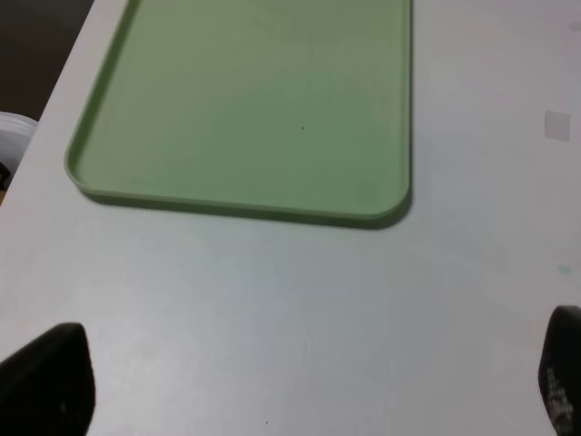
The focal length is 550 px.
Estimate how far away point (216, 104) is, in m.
0.47
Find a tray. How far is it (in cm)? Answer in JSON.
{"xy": [246, 100], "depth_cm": 47.0}
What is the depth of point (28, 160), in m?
0.44
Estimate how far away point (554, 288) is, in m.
0.38
